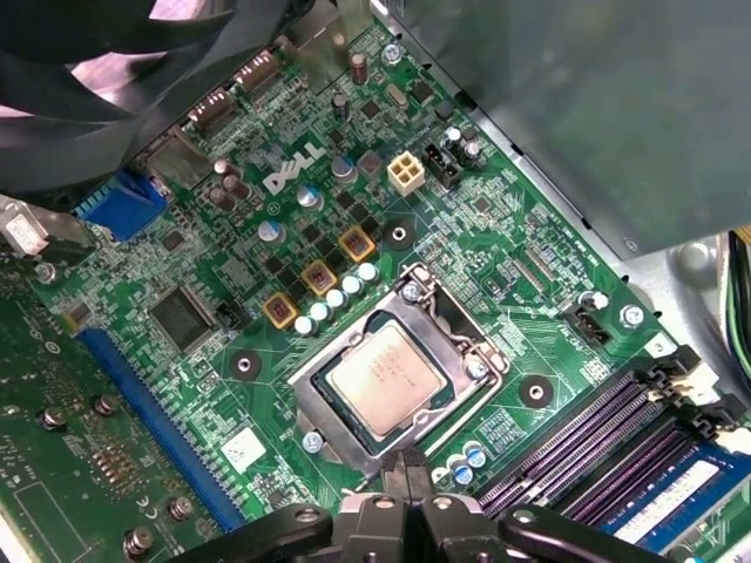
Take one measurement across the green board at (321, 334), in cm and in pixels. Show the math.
Actual size ≈ 15.9 cm
Edges: (198, 451), (508, 159)
Apparent size = √((508 − 198)² + (451 − 159)²) = 426 px
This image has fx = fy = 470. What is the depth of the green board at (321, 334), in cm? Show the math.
Depth = focal length × actual size ÷ apparent size = 470 × 15.9 ÷ 426 = 17.5 cm
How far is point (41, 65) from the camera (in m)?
0.097
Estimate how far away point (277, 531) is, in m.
0.095
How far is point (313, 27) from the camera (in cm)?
15.1
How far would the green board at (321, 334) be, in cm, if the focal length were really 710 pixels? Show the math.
Depth = focal length × actual size ÷ apparent size = 710 × 15.9 ÷ 426 = 26.5 cm
